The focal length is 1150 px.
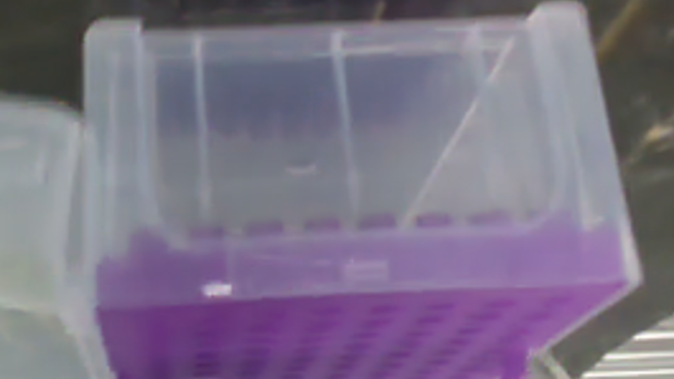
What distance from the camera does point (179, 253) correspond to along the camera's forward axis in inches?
6.31

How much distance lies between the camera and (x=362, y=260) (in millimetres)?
164

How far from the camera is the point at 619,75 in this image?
211 millimetres

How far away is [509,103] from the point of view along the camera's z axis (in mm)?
178

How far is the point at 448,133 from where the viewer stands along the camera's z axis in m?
0.175

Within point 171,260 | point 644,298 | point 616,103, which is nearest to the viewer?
point 171,260

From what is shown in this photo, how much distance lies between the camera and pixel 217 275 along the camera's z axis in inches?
6.30

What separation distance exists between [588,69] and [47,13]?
0.083 meters

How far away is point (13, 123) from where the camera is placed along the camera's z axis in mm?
164

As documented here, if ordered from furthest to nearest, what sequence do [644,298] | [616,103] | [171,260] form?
[644,298] > [616,103] > [171,260]

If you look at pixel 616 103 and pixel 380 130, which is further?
pixel 616 103

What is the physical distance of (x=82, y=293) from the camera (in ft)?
0.517

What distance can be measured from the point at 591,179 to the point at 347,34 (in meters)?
0.043

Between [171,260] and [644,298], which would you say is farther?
[644,298]

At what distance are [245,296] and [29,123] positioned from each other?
40mm

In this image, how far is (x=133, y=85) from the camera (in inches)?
6.71

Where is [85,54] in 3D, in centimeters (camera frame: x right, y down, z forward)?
(-3.8, -2.0, 17.2)

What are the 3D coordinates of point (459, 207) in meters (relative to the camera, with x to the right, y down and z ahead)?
(0.018, 0.003, 0.169)

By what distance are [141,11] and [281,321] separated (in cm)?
5.2

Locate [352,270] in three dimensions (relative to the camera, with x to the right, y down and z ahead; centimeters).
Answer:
(0.2, 1.2, 16.4)
